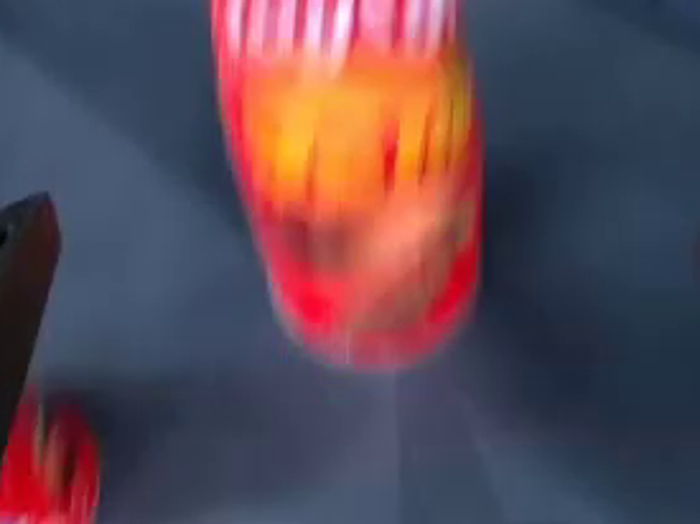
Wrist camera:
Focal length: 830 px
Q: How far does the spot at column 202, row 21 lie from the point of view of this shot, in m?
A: about 0.317 m
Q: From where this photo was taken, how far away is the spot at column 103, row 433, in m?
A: about 0.248 m
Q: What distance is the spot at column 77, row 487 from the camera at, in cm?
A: about 23.0 cm
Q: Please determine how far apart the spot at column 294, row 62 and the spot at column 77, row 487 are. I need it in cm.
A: about 15.5 cm
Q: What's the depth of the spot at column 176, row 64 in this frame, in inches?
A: about 12.1 in
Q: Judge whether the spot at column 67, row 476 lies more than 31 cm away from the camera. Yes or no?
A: no
